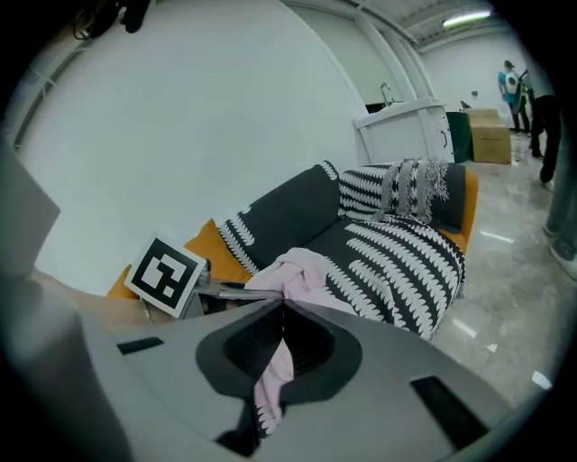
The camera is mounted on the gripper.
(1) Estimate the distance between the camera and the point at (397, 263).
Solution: About 11.7 inches.
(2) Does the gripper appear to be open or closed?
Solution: It appears closed.
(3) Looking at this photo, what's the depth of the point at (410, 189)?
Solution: About 13.4 inches.
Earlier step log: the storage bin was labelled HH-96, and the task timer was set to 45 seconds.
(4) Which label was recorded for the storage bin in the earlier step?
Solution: The storage bin was labelled HH-96.
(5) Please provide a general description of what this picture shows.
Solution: A wrist or gripper camera looks past gray gripper parts toward a sofa with black and white patterned coverings and a pink cloth, with a cardboard box and people in the background of a white-walled room.
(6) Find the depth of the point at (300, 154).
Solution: About 25.4 inches.
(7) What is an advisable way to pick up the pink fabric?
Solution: Pinch a raised fold gently.
